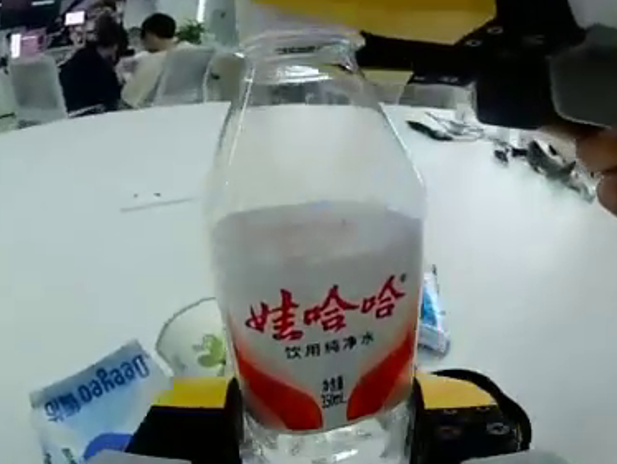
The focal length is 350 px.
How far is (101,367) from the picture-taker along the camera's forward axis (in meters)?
0.20

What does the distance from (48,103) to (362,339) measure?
217.0cm

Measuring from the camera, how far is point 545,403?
0.780ft

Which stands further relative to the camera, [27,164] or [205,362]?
[27,164]

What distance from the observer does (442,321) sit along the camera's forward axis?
0.33 metres

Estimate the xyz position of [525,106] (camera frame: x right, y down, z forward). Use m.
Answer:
(0.071, -0.041, 0.093)

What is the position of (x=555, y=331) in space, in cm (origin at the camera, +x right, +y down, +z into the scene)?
(28.8, 11.7, 32.3)

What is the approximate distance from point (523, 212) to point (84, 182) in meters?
0.81

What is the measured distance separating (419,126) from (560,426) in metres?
0.98

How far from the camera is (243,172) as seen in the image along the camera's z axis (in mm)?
70

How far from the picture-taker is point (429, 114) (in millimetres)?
1337

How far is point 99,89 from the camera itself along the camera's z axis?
5.373 feet

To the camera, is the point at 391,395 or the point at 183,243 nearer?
the point at 391,395

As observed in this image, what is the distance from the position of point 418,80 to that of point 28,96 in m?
2.27

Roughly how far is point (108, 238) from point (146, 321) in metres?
0.15

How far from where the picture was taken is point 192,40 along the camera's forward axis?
304.3 centimetres

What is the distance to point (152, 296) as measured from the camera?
11.97 inches

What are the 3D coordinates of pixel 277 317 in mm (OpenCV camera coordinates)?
(-6, 18, 72)

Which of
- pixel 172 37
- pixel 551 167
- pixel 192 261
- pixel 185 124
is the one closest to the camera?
pixel 192 261

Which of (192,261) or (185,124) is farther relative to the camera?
(185,124)

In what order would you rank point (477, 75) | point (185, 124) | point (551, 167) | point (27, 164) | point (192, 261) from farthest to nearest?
point (551, 167) → point (185, 124) → point (27, 164) → point (192, 261) → point (477, 75)

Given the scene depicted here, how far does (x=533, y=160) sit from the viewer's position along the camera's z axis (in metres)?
0.94

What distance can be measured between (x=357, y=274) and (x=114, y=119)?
93.3 centimetres
